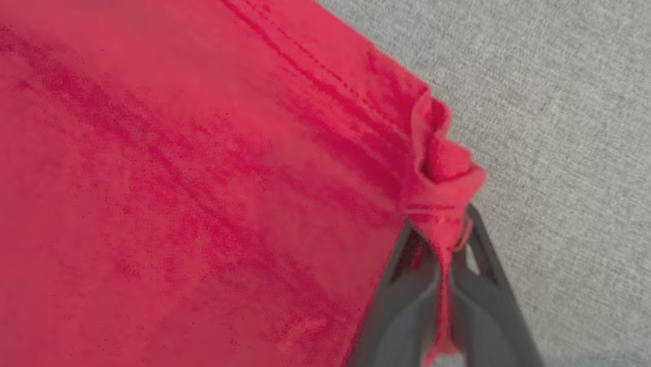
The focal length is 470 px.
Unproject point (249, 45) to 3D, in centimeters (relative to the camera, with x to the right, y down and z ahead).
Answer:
(-2.3, -4.3, 15.3)

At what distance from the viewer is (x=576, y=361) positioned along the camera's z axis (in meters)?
0.137

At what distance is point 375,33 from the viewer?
15.4cm

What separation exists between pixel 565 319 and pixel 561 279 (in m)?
0.013

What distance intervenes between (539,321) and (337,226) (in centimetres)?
7.0

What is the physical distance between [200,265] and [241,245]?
13 millimetres

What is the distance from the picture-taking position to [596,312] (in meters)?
0.138

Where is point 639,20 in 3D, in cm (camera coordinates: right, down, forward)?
(11.5, -6.1, 15.2)

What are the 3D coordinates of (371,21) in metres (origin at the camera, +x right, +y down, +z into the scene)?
(0.015, -0.054, 0.154)

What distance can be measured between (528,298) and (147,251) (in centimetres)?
11.6

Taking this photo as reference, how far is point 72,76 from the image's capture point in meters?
0.155

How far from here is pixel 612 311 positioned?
0.450 ft

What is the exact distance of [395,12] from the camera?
0.508 feet

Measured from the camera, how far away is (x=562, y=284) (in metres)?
0.139

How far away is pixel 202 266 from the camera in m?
0.148

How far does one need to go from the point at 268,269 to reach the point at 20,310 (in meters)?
0.070

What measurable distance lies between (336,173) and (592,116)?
9.0 cm

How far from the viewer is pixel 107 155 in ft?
0.507
